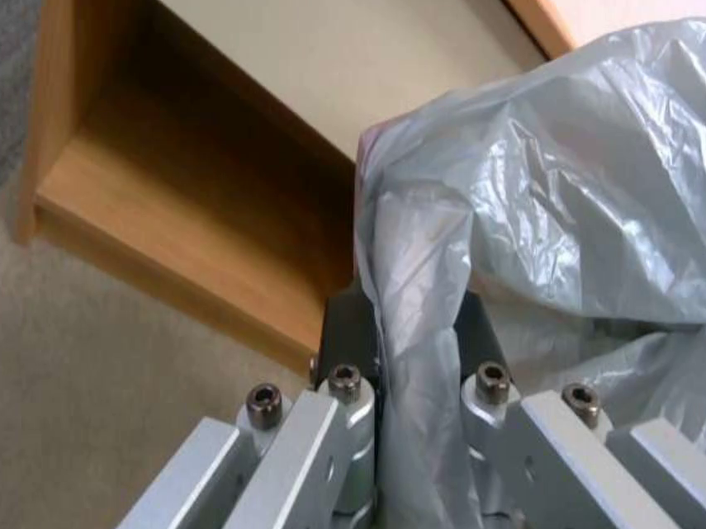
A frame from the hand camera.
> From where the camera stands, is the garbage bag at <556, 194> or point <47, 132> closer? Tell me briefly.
The nearer one is the garbage bag at <556, 194>.
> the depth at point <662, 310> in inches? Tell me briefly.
I'd say 5.2 inches.
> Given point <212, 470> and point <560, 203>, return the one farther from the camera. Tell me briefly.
Point <560, 203> lies farther out.
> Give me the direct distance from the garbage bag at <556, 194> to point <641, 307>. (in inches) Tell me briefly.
Looks like 1.7 inches.
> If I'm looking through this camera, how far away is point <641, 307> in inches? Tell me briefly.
It's 5.2 inches away.
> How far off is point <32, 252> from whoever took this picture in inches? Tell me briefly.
16.7 inches from the camera.
